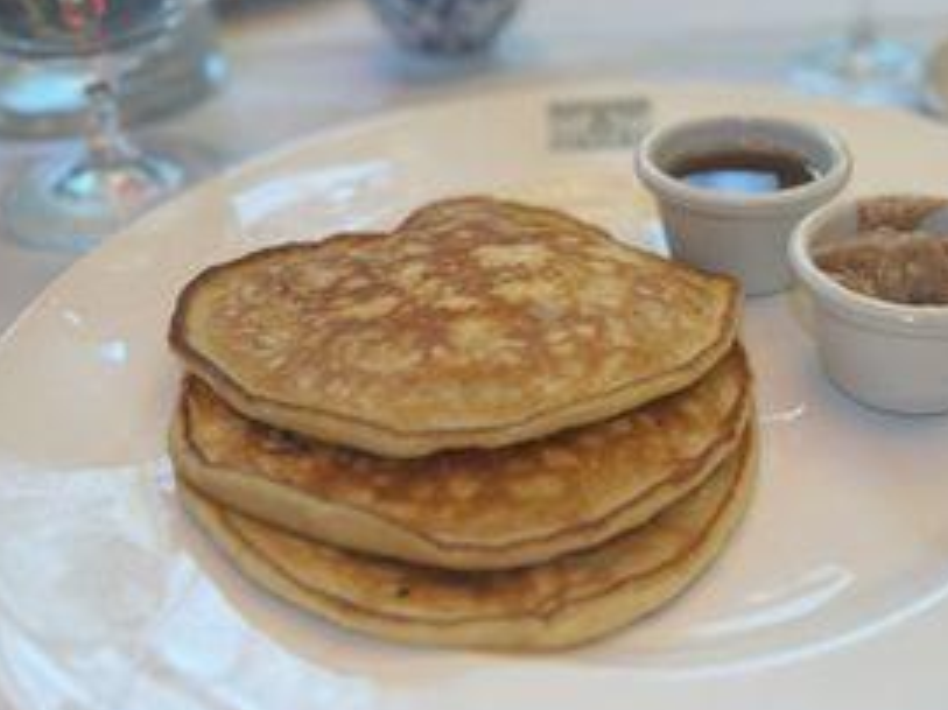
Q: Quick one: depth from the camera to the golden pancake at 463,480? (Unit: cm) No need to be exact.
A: Around 47 cm
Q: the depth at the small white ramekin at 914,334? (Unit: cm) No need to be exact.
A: Around 51 cm
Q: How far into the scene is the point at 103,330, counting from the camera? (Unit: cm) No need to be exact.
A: Around 53 cm
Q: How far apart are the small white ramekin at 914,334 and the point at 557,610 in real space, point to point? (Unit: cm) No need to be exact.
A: Around 12 cm
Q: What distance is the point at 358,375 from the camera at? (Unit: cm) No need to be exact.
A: Around 49 cm
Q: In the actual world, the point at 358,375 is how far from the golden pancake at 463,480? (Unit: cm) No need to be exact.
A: Around 4 cm
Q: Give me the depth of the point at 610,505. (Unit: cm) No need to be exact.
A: Around 47 cm
